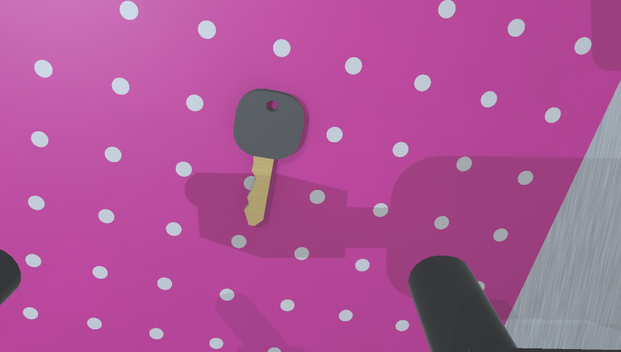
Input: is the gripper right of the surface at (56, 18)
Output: yes
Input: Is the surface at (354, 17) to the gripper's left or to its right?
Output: I'm going with right.
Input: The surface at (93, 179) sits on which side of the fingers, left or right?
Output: Should be left.
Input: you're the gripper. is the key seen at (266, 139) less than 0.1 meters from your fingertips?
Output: yes
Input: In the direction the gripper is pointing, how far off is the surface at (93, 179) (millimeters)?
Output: Roughly 72 millimeters ahead of the tips.
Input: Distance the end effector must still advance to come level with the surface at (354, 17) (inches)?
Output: About 2.9 inches along the axis.
